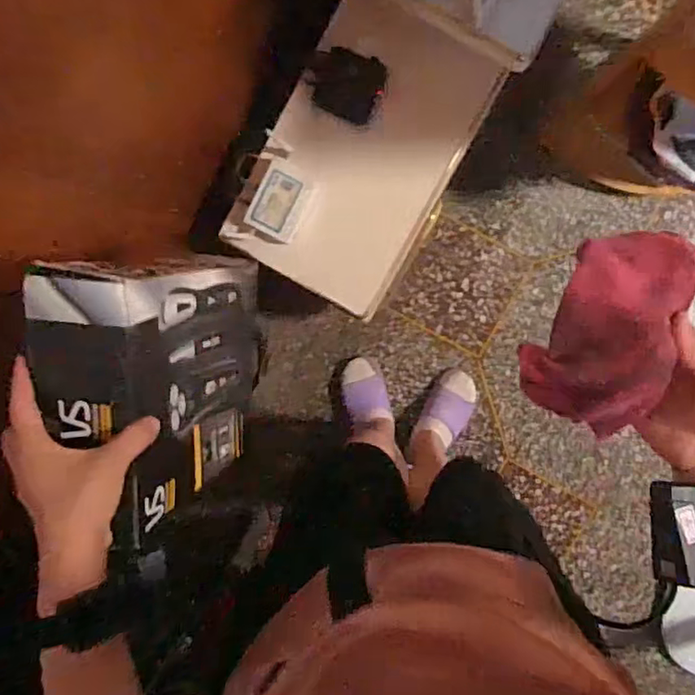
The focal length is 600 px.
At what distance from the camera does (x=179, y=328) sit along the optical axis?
1.865 ft

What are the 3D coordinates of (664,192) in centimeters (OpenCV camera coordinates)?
(71.6, -34.9, 133.1)

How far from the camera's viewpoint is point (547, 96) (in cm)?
130.5

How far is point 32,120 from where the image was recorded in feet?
2.764

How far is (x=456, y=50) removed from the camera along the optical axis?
41.97 inches

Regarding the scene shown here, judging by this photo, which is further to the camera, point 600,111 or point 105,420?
point 600,111

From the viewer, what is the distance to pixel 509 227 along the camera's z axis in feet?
4.640

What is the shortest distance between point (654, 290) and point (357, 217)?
81.7 centimetres

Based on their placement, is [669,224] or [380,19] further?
[669,224]

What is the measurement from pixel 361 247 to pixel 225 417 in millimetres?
585

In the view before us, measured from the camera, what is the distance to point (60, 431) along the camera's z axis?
519 millimetres

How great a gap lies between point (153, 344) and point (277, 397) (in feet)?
3.129

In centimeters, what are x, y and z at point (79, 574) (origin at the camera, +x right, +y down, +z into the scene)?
(-20.1, 17.1, 45.9)

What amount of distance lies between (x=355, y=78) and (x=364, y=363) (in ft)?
2.084

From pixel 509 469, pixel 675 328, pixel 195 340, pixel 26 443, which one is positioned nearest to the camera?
pixel 675 328

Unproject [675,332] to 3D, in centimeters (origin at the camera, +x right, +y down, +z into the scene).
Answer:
(22.1, -1.0, 39.6)

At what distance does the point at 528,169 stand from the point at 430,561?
113.2 cm

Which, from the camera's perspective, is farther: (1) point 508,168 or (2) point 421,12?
(1) point 508,168

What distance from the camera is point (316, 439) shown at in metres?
1.473

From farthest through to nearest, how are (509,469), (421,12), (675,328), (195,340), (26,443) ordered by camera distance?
(509,469)
(421,12)
(195,340)
(26,443)
(675,328)

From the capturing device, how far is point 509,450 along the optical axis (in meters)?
1.462

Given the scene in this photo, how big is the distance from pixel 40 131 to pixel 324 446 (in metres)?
0.898

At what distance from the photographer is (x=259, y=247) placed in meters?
1.111
